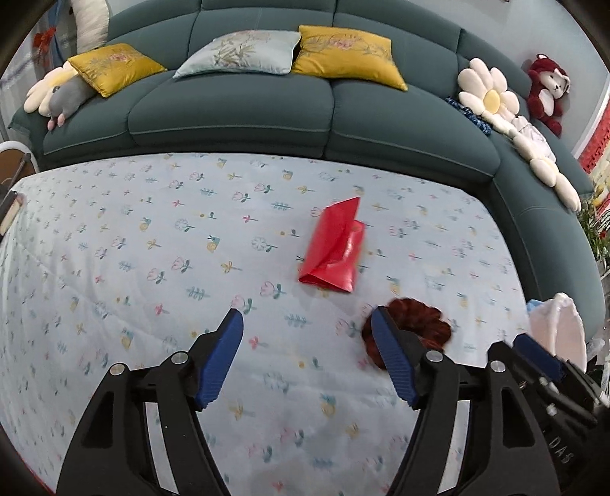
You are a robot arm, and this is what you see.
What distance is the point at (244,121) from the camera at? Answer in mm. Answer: ~600 millimeters.
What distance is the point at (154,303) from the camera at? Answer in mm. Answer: ~191 millimeters.
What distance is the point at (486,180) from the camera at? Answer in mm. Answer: ~710 millimeters.
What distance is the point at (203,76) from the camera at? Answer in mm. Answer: ~602 millimeters.
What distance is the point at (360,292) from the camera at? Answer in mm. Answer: ~227 millimeters.
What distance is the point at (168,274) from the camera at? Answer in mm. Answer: ~210 millimeters.
